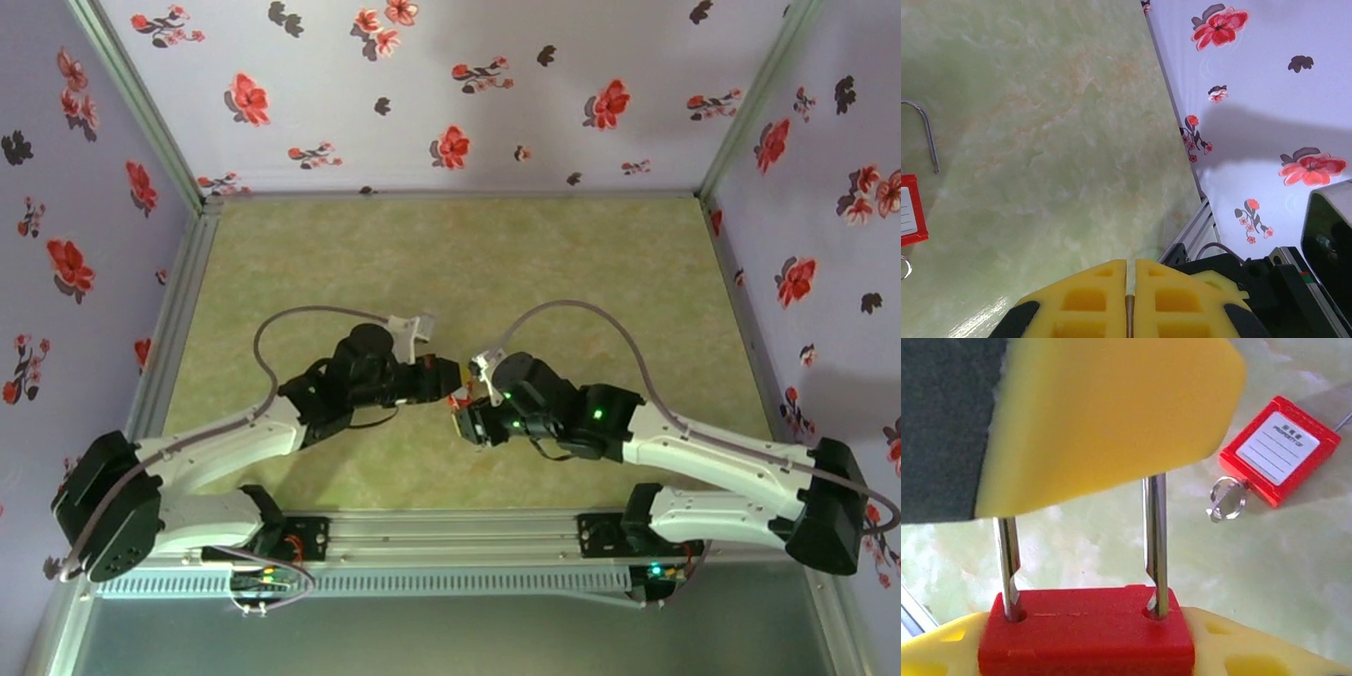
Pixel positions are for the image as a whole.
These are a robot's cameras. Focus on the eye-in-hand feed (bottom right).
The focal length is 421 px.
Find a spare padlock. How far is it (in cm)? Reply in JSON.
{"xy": [1280, 451], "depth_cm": 21.0}
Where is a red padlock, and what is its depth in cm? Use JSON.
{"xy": [1087, 659], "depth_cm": 6.9}
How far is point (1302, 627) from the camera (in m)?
0.205
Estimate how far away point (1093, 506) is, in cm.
26.2
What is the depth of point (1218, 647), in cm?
7.3
